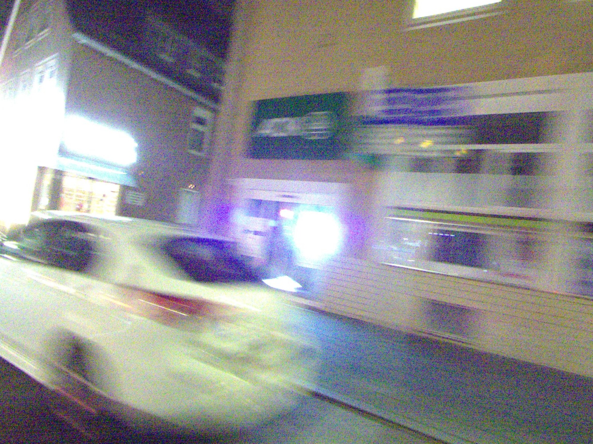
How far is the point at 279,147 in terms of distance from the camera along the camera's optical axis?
8.80 meters

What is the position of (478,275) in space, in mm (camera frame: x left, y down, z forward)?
(-3269, 921, 6737)

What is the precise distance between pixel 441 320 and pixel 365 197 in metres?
2.72

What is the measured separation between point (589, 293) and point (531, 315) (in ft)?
2.84

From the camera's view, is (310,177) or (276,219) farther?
(276,219)

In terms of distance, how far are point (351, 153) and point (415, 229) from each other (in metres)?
2.05

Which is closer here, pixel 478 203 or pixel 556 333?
pixel 556 333

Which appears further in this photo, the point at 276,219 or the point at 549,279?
the point at 276,219

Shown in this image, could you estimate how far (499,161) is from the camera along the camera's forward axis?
268 inches

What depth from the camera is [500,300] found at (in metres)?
6.39

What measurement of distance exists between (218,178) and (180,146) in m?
6.70

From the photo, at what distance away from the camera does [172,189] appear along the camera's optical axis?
50.2 ft

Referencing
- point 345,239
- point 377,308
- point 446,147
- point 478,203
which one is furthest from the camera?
point 345,239

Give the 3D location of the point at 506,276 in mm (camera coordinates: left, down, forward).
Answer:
(-3634, 910, 6519)

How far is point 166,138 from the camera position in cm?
1493

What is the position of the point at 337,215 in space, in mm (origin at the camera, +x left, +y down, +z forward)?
(-882, -147, 8084)

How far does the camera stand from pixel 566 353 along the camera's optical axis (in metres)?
5.86

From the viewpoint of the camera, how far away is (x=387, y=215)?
757 cm

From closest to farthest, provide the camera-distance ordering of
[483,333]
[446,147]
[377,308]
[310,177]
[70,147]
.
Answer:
1. [446,147]
2. [483,333]
3. [377,308]
4. [310,177]
5. [70,147]

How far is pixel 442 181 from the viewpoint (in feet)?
23.8

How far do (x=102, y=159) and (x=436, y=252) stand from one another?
11592mm

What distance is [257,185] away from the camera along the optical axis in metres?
9.26

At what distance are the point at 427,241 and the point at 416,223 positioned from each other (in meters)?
0.40
